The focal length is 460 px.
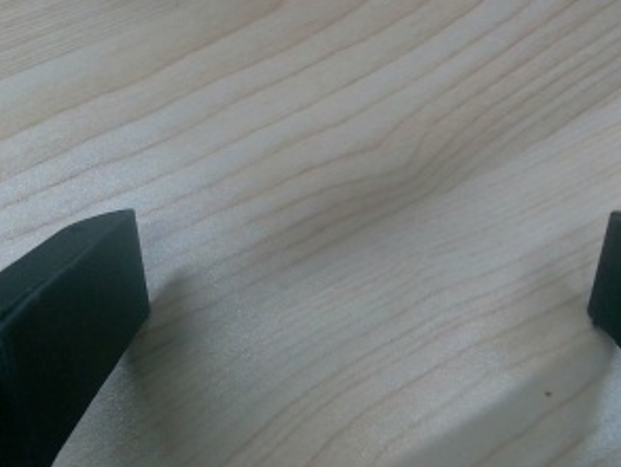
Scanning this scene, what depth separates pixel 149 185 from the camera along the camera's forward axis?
14.2 cm

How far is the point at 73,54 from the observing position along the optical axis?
6.26 inches

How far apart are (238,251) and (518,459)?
0.092m

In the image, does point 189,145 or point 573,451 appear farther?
point 189,145

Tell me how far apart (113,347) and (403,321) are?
74 millimetres

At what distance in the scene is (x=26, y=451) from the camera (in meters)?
0.065

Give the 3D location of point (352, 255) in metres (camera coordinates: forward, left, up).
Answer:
(0.133, -0.012, -0.006)

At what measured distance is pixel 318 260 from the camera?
5.25 inches

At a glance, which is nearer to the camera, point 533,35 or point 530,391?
point 530,391

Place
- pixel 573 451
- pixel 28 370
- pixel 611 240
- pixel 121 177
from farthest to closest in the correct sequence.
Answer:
pixel 121 177
pixel 573 451
pixel 611 240
pixel 28 370

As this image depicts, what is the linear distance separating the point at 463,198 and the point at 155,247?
0.093 metres

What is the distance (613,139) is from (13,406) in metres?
0.167

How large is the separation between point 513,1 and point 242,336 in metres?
0.147

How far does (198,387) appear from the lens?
12.3 centimetres

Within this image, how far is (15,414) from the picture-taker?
0.206ft

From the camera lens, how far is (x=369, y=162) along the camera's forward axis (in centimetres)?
14.3

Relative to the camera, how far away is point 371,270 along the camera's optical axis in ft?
0.432

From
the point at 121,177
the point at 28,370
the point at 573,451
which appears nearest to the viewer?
the point at 28,370

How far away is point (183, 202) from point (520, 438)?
11.4 centimetres

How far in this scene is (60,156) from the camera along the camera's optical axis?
0.147 metres

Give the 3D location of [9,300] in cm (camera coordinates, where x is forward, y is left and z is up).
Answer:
(6.4, 4.1, -0.9)

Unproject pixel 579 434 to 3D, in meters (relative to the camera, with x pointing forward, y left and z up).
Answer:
(0.116, -0.070, -0.052)
